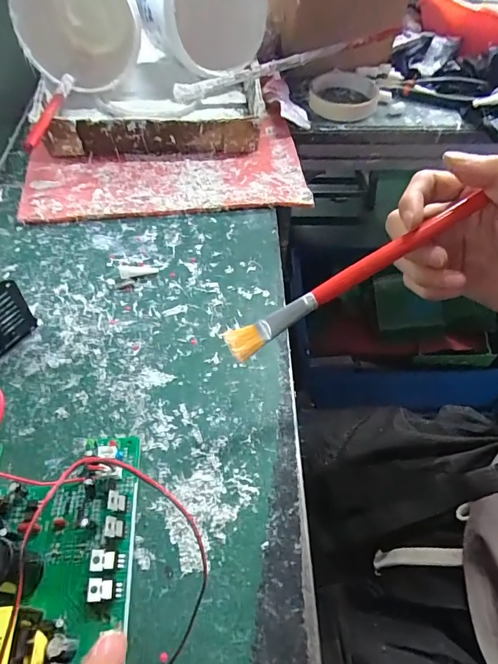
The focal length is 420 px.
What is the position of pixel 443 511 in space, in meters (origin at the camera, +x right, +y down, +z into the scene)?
(0.195, 0.180, 0.420)

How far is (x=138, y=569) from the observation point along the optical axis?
0.237 meters

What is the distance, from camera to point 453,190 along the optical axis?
0.250 meters

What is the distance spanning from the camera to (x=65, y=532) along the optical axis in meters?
0.242

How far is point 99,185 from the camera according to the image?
16.27 inches

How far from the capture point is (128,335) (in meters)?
0.323

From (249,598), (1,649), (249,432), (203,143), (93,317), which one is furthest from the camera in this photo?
(203,143)

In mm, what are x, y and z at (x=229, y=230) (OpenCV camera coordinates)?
(-18, -95, 395)

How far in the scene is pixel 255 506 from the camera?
0.258 m

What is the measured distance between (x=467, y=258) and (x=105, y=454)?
0.872 feet

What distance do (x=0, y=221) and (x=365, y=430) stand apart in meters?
0.427

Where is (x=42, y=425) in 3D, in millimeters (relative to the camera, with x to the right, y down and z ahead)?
(-139, 63, 281)

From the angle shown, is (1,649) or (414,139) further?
(414,139)

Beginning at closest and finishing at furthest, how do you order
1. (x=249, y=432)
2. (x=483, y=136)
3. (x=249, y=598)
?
(x=249, y=598) → (x=249, y=432) → (x=483, y=136)

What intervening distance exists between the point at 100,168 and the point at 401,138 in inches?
14.00

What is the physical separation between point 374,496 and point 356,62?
0.554 m

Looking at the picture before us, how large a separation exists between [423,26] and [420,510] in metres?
0.634

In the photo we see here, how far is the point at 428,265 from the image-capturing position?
25.0cm

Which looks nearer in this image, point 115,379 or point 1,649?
point 1,649

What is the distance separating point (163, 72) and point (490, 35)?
42.9cm

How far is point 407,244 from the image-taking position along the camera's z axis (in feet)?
0.780

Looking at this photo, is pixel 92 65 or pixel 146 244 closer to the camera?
pixel 146 244

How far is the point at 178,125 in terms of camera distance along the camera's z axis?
0.420m
